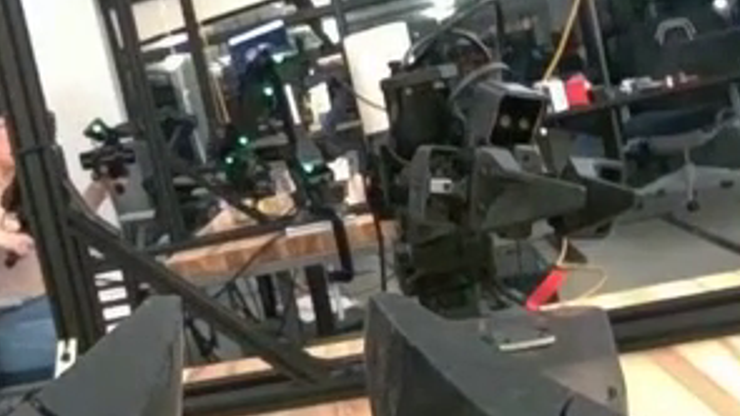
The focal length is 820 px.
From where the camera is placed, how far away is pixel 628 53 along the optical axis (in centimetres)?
488.4

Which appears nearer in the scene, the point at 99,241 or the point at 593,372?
the point at 593,372

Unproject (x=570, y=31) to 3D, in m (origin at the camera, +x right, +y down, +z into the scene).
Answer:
(1.069, -0.974, 4.787)

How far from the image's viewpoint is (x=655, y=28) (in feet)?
16.040

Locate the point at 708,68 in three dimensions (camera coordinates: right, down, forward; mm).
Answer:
(1816, -767, 4917)

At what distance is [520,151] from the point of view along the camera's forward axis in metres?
0.630

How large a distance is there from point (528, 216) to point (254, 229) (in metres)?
1.401

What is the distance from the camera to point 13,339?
2398 millimetres

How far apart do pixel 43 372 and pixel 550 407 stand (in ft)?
8.550

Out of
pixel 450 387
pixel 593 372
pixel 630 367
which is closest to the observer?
pixel 450 387

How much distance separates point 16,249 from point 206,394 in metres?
1.522

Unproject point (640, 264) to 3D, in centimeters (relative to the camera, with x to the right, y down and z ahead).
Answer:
(120.0, 25.6, 403.3)

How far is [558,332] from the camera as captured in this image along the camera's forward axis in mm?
680

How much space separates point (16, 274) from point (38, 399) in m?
2.414

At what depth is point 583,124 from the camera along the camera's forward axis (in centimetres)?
498.3

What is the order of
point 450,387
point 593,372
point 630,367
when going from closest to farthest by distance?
1. point 450,387
2. point 593,372
3. point 630,367

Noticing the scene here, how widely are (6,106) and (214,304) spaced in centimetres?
27.6

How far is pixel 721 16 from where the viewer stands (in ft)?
16.074

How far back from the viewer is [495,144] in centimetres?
64.1

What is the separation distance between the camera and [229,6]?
15.682 ft

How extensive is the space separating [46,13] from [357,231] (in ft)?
8.061

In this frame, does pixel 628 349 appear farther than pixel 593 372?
Yes
